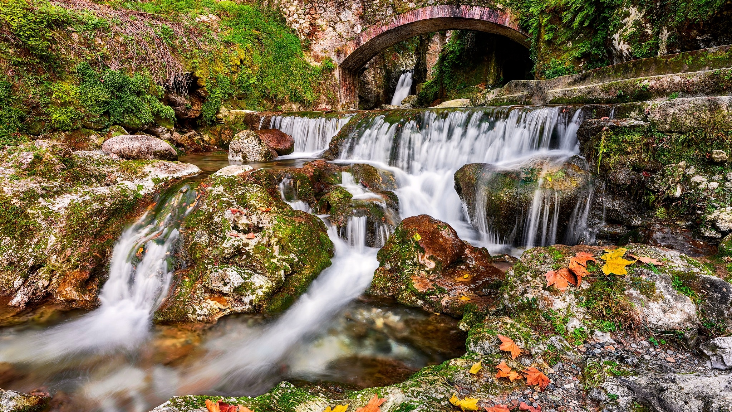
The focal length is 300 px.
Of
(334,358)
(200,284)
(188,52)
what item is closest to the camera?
(334,358)

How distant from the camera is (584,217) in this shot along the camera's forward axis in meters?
3.85

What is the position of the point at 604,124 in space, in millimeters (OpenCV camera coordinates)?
(3196, -1086, 4070)

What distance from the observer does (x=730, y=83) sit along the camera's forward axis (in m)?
3.75

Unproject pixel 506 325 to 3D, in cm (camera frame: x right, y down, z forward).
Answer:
(96, 81, 208)

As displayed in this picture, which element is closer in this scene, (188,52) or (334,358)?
(334,358)

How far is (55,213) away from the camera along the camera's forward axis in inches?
142

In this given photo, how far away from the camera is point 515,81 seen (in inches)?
313

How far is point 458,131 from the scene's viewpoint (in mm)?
6266

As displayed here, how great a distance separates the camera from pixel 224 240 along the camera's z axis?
3.42 m

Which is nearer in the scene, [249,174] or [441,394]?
[441,394]

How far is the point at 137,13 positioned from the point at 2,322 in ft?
32.4

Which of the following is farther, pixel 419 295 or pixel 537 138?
pixel 537 138

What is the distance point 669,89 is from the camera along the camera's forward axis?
441 cm

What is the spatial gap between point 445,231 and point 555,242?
1.70 metres

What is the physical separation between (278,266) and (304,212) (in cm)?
103

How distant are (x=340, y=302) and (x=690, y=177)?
4008 millimetres

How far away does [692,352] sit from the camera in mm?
1705

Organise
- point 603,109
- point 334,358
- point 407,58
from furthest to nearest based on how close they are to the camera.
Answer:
point 407,58 > point 603,109 > point 334,358

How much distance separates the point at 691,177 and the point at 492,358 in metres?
3.33

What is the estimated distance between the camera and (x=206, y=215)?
367 centimetres

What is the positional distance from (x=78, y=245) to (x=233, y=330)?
2286mm

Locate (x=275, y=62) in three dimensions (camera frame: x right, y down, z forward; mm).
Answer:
(-3583, -5671, 12000)
